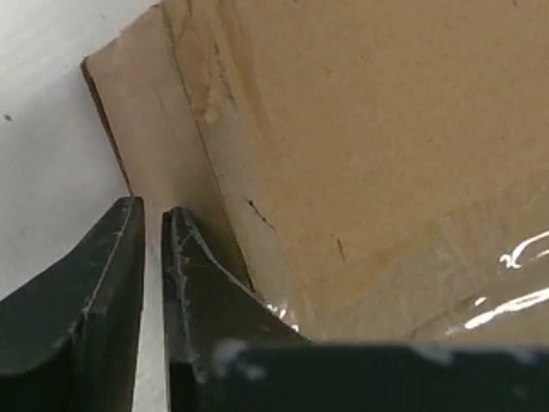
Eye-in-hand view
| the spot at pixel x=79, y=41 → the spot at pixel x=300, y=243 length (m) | 0.124 |
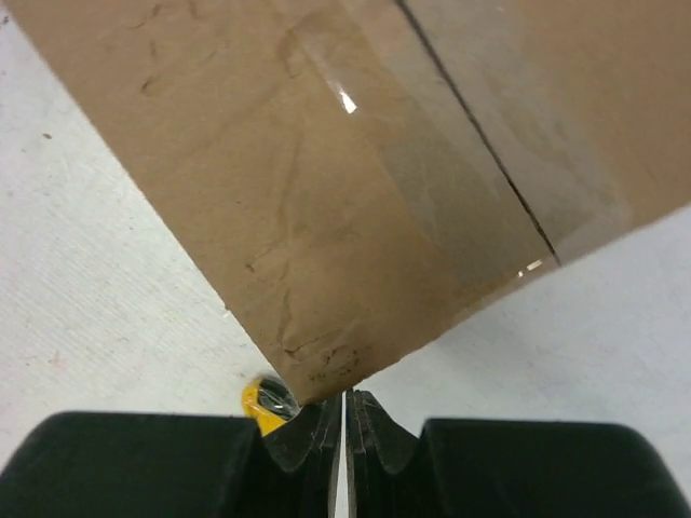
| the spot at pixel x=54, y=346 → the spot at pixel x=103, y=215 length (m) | 0.087 |
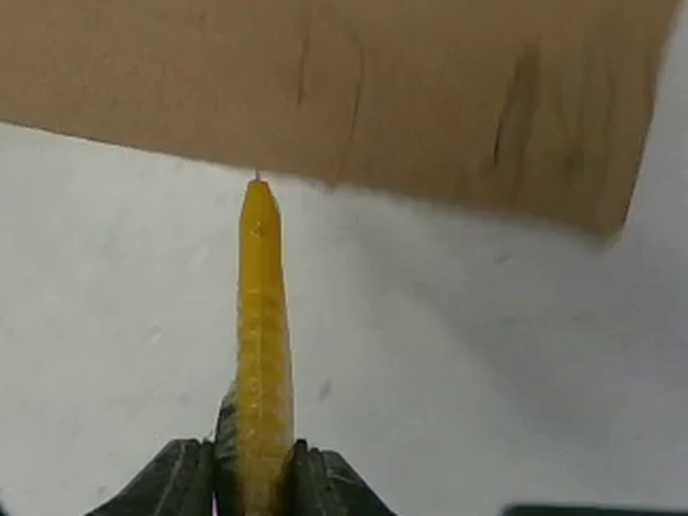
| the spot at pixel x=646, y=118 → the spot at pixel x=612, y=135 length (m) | 0.008 |
